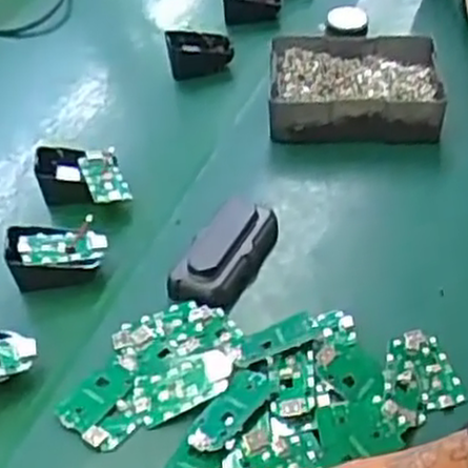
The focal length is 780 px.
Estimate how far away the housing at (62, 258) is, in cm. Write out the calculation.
Opposite edges: (5, 262), (108, 246)
Real size ≈ 8.1 cm
Size in the image = √((108 - 5)² + (262 - 246)²) = 104 px
Distance = focal length × real size / size in the image = 780 × 8.1 / 104 = 60.8 cm
